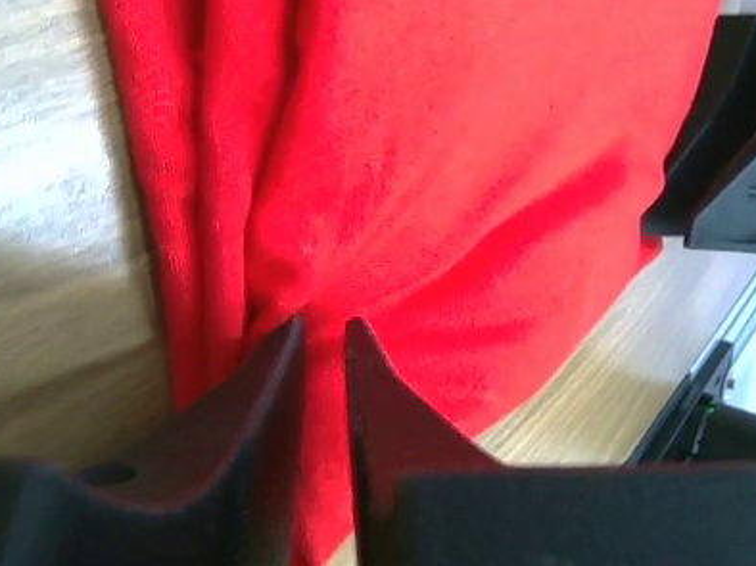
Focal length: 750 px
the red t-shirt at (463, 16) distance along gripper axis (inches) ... 2.3
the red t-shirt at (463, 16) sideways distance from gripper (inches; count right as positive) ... 1.2
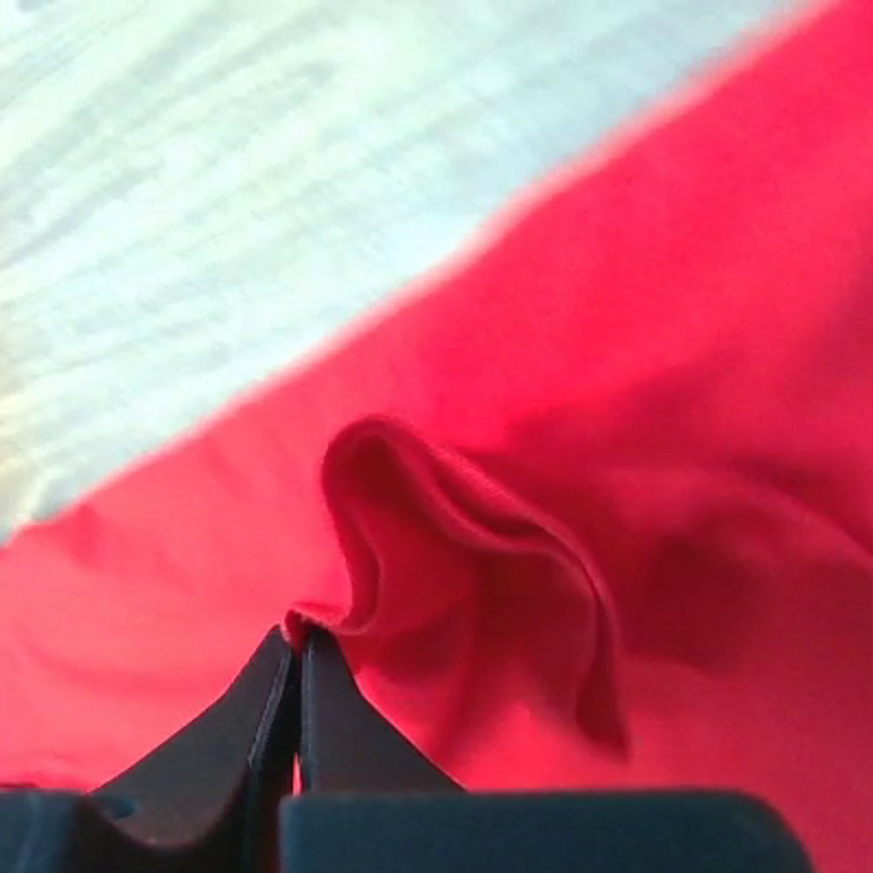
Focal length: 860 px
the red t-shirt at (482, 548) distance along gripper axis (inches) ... 1.0
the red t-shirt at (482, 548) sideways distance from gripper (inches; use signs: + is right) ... 1.4
